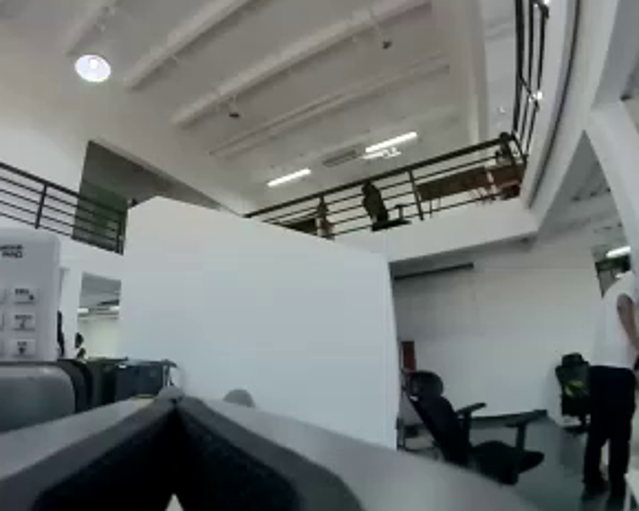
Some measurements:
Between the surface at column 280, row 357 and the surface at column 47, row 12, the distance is 6.73m.
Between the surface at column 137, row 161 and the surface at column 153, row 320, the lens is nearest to the surface at column 153, row 320.
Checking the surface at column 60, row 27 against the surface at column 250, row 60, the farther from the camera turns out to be the surface at column 250, row 60.
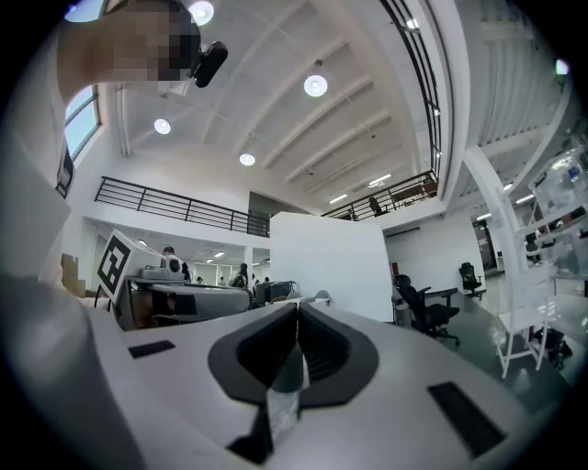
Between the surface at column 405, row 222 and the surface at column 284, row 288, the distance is 4.25m.
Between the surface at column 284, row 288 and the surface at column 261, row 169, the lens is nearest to the surface at column 284, row 288.
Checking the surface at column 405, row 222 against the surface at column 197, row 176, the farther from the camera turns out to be the surface at column 197, row 176.
